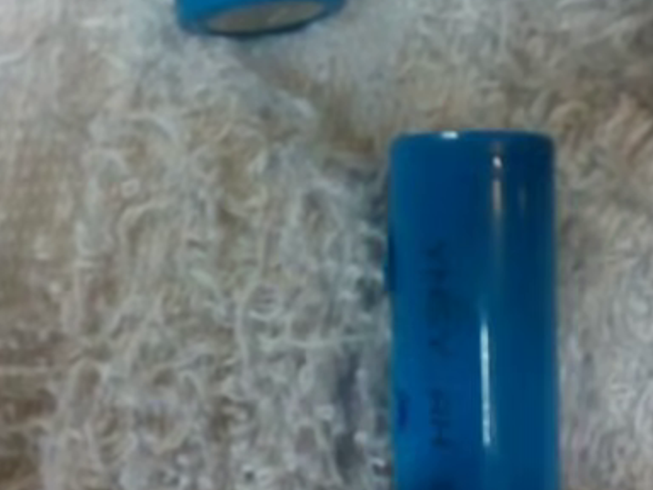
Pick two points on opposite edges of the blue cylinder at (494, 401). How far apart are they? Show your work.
True span ~ 1.5 cm
Edges: (392, 403), (557, 400)
Span in the image = sqrt((557 - 392)**2 + (403 - 400)**2) = 165 px
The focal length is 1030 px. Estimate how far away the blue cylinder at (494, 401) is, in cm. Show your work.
Distance from the camera = focal length * true span / span in the image = 1030 * 1.5 / 165 = 9.4 cm
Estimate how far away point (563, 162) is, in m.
0.12
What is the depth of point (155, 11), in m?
0.12
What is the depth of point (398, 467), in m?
0.09
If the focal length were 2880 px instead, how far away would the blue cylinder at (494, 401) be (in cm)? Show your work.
Distance from the camera = focal length * true span / span in the image = 2880 * 1.5 / 165 = 26.2 cm
